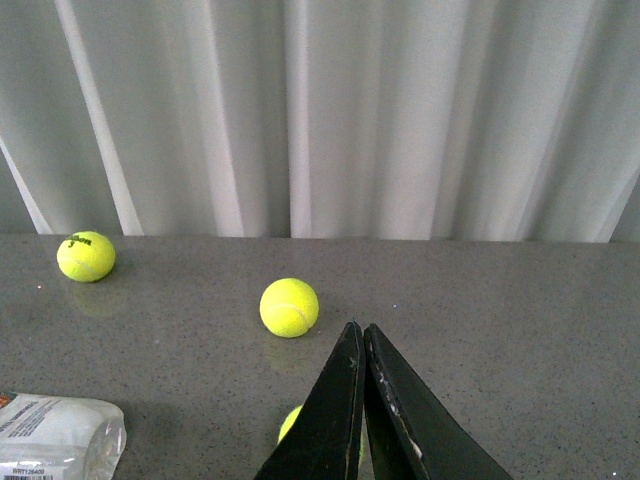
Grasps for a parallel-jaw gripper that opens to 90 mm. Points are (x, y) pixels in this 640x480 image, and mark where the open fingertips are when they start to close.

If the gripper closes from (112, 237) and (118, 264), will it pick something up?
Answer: No

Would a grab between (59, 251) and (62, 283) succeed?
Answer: No

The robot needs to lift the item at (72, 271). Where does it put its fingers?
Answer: [[51, 264], [119, 246]]

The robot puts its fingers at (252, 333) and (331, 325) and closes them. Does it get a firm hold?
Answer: No

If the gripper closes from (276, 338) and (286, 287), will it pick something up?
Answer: Yes

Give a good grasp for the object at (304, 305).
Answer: [[252, 314], [327, 307]]

